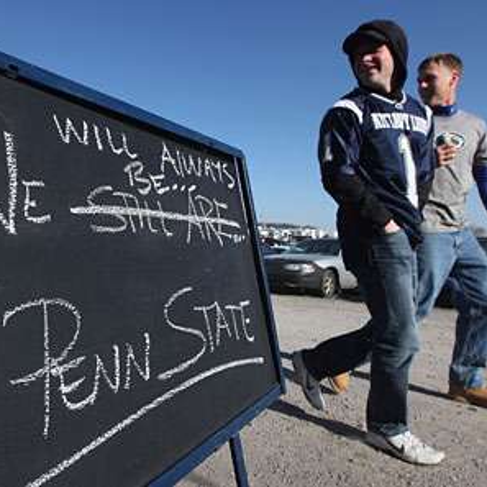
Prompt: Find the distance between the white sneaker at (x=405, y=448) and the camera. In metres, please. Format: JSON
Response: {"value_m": 2.32}

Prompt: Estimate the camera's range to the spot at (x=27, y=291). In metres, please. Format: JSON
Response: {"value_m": 1.28}

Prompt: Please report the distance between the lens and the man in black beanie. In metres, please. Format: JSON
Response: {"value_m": 2.27}

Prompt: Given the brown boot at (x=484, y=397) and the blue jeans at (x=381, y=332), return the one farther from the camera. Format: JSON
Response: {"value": "brown boot"}

